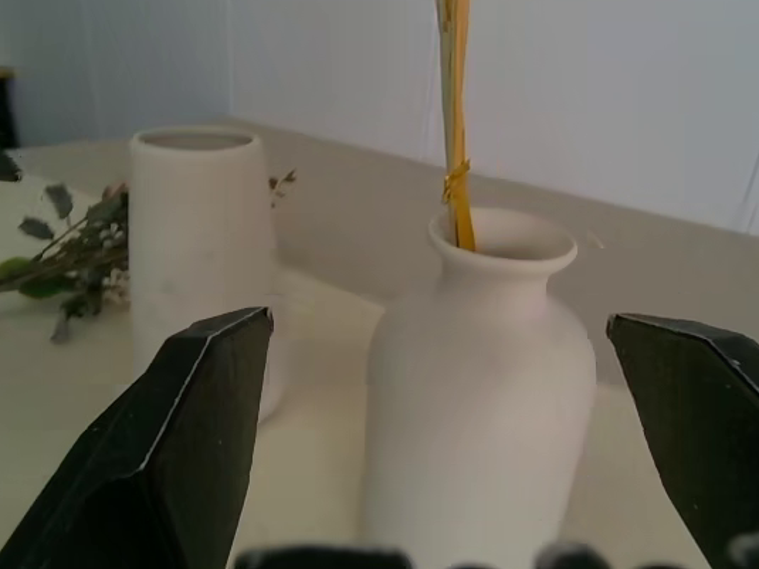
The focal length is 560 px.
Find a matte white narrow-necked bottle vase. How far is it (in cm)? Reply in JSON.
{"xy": [478, 398], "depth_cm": 17.0}
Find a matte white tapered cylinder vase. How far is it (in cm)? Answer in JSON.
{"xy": [202, 250], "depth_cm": 24.4}
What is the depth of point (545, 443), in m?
0.176
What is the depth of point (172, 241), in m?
0.241
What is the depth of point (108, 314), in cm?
38.0
